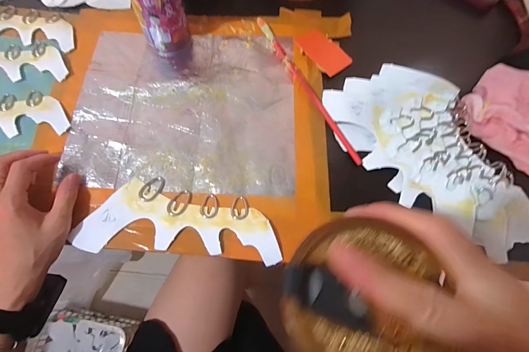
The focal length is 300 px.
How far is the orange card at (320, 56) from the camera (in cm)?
43.0
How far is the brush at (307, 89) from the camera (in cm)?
40.3
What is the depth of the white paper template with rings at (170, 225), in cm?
33.8
